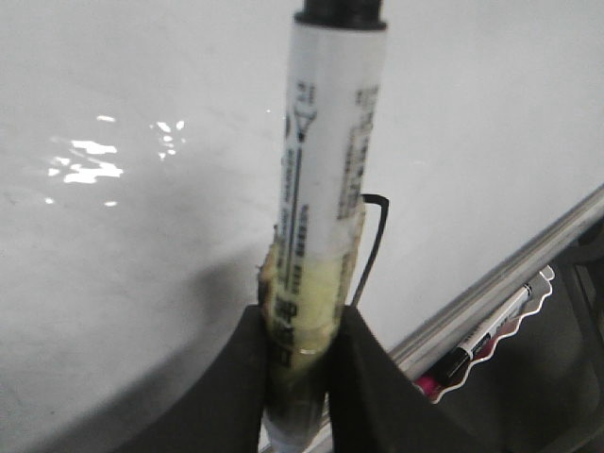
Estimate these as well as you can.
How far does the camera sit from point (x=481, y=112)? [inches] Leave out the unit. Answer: 8.0
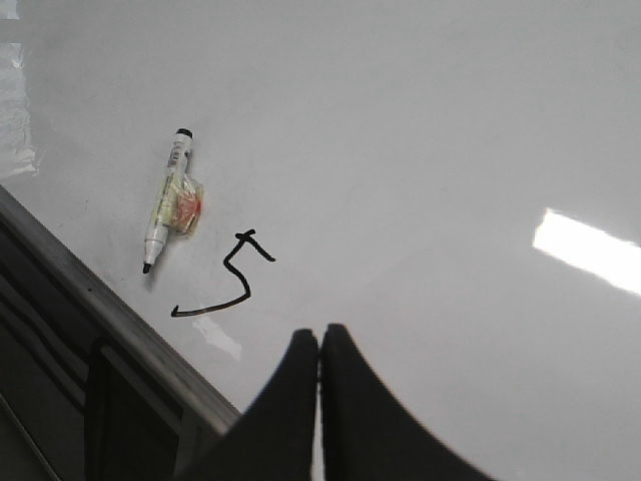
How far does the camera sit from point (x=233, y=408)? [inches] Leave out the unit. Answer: 13.0
